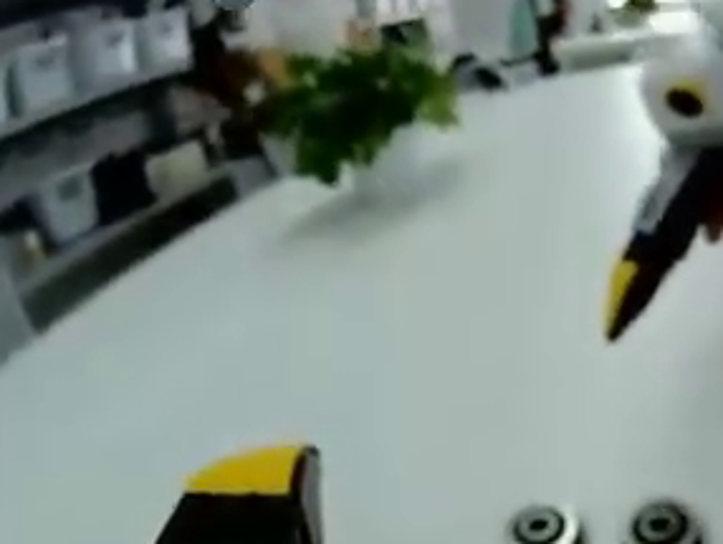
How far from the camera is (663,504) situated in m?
0.240

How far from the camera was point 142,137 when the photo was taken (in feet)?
8.956

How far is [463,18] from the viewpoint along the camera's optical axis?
15.515ft

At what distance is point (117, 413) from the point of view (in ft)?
1.944

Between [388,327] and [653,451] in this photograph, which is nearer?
[653,451]

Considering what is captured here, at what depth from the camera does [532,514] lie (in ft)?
0.897

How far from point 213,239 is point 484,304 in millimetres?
769

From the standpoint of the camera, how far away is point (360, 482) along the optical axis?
1.242 ft

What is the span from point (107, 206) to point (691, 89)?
2457 mm

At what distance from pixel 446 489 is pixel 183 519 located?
0.287 m

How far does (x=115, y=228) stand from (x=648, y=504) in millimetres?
2252

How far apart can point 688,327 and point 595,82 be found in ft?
4.521

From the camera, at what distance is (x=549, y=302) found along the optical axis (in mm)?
498

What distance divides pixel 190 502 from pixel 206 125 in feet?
10.389

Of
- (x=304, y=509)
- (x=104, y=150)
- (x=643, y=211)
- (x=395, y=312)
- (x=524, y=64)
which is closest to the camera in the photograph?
(x=304, y=509)

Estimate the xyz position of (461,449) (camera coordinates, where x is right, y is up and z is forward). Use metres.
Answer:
(0.064, -0.128, 0.371)

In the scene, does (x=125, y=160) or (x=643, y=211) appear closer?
(x=643, y=211)

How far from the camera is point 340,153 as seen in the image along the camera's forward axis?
0.920m

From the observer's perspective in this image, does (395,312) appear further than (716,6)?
Yes

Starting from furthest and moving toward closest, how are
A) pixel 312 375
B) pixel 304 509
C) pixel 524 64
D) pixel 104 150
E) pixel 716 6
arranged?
pixel 104 150 → pixel 524 64 → pixel 312 375 → pixel 716 6 → pixel 304 509

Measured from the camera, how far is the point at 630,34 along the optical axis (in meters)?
3.061

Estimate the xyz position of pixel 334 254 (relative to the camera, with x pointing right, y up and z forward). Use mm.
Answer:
(-41, 26, 823)

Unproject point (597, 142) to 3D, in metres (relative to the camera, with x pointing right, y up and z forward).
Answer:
(0.435, 0.241, 0.912)
